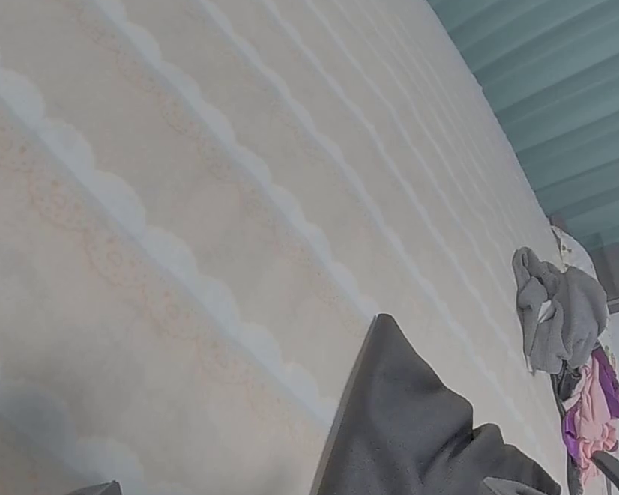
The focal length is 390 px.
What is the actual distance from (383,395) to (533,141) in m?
1.636

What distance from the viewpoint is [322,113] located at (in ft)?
0.920

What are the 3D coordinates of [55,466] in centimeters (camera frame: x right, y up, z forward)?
(-7.7, -6.4, 9.1)

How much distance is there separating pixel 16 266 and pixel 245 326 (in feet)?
0.307

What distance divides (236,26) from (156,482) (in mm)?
261

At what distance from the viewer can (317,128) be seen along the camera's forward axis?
268 mm

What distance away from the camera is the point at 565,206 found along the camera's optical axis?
62.09 inches

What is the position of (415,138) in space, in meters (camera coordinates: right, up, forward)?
(0.115, 0.120, 0.416)

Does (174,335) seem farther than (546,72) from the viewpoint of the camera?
No

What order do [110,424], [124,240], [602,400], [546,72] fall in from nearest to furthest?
1. [110,424]
2. [124,240]
3. [602,400]
4. [546,72]

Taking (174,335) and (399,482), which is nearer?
(174,335)

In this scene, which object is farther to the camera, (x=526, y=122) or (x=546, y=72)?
(x=526, y=122)

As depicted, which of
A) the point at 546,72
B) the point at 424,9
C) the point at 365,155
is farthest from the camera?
the point at 546,72

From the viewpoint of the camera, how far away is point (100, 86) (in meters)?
0.152

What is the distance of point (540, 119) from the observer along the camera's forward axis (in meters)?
1.414

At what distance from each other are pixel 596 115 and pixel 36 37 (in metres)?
1.765

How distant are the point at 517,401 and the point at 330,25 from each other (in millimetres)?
461

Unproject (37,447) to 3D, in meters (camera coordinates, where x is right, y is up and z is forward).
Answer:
(-0.081, -0.057, 0.090)

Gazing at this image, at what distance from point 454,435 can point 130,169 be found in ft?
0.829

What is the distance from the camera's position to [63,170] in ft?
0.421

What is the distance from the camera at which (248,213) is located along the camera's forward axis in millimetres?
192

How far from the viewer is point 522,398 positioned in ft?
1.408

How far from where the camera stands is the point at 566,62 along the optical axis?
125.5 centimetres
